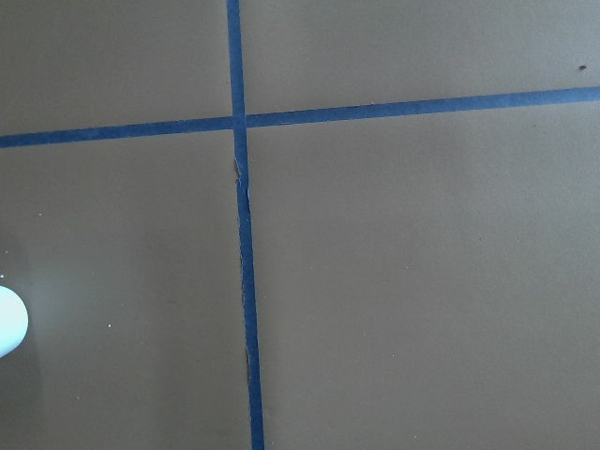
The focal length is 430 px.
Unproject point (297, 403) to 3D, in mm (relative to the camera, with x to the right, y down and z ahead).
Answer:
(-3, 142, 343)

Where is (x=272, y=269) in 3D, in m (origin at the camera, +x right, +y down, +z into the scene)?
(-0.023, 0.036, 0.343)

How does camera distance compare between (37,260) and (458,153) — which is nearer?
(458,153)

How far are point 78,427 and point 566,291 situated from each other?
403 mm

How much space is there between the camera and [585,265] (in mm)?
327

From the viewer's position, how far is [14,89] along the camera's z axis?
1.165 feet

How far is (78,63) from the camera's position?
351 millimetres

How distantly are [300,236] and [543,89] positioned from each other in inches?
8.48

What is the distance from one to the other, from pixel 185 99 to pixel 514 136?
257mm

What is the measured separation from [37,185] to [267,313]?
21.6cm

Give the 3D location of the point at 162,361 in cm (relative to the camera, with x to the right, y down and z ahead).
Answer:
(-11.2, 11.1, 35.0)

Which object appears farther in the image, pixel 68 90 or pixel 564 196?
pixel 68 90

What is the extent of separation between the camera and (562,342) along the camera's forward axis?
0.328m

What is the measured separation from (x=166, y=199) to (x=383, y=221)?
0.174 m

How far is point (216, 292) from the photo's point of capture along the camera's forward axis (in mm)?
346

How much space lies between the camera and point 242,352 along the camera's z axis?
345 mm

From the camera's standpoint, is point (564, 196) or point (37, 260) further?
point (37, 260)

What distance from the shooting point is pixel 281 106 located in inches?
13.40

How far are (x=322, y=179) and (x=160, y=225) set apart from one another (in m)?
0.134

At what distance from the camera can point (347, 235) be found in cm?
33.8

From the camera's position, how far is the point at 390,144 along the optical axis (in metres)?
0.335
